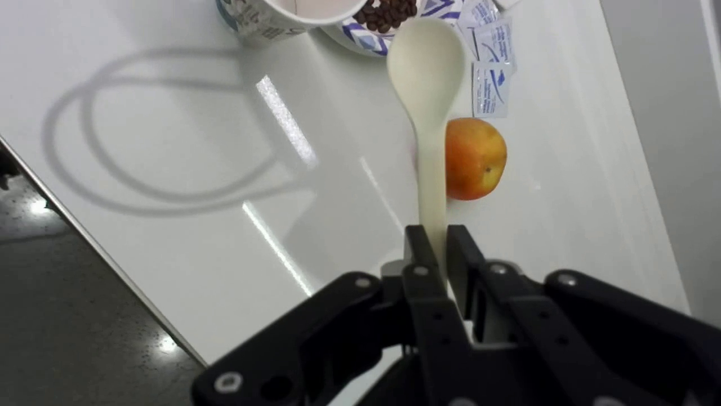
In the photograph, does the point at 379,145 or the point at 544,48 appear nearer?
the point at 379,145

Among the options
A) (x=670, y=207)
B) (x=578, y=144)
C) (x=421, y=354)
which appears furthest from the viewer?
(x=670, y=207)

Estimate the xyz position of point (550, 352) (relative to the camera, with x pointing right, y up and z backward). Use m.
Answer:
(0.038, -0.030, -0.085)

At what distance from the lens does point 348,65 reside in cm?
35.9

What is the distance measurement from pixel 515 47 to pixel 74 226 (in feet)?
1.445

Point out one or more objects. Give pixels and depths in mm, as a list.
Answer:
- bowl (365, 40): 319 mm
- cream-coloured spoon (431, 141): 180 mm

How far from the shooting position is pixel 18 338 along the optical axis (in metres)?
1.028

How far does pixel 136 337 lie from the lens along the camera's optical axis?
1.157 metres

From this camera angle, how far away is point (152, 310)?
0.306m

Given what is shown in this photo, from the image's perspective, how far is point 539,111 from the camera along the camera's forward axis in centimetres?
47.8

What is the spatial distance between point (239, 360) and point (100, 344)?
50.38 inches

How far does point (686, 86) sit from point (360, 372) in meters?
0.584

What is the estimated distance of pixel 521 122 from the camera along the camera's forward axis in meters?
0.466

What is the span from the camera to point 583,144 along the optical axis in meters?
0.522

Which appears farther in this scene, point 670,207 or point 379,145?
point 670,207

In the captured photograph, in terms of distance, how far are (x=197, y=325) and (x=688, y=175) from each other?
63.9cm

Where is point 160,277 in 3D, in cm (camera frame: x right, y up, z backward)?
(-14.9, -5.4, -30.6)

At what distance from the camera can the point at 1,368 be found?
3.339 ft
